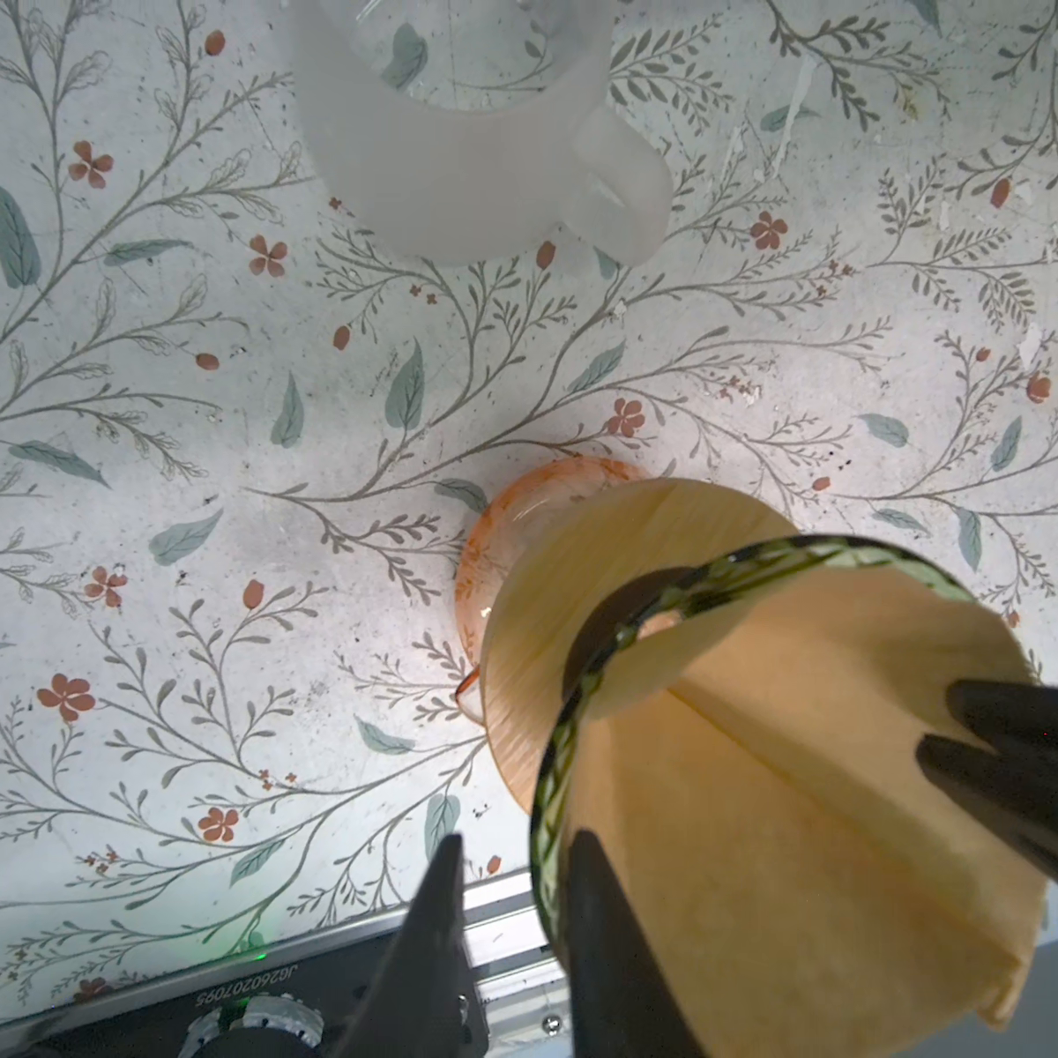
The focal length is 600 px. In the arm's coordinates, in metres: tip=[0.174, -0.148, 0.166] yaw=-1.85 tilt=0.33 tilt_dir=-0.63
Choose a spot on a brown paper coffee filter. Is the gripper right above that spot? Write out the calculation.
Brown paper coffee filter: at (835, 909)
Spot straight below the gripper: (482, 702)
Error right in the picture ≈ 0.069 m
Error up in the picture ≈ -0.025 m
Picture right, in the arm's axes = (cos(yaw), sin(yaw)) = (cos(-1.85), sin(-1.85)) = (-0.276, -0.961)
Picture up, in the arm's axes = (-sin(yaw), cos(yaw)) = (0.961, -0.276)
Move = error right × picture right + error up × picture up = 0.069 × (-0.276, -0.961) + (-0.025) × (0.961, -0.276) = (-0.043, -0.059) m
New position = tip + move = (0.174, -0.148) + (-0.043, -0.059) = (0.131, -0.207) m
Distance to move = √((-0.043)² + (-0.059)²) = 0.073 m
Lined up (within 0.02 m)? 0.073 ≥ 0.02, so no
